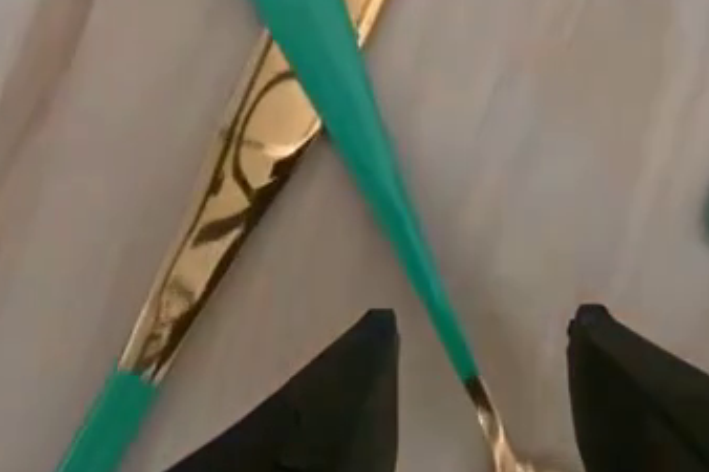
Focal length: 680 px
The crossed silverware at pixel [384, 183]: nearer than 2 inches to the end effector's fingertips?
Yes

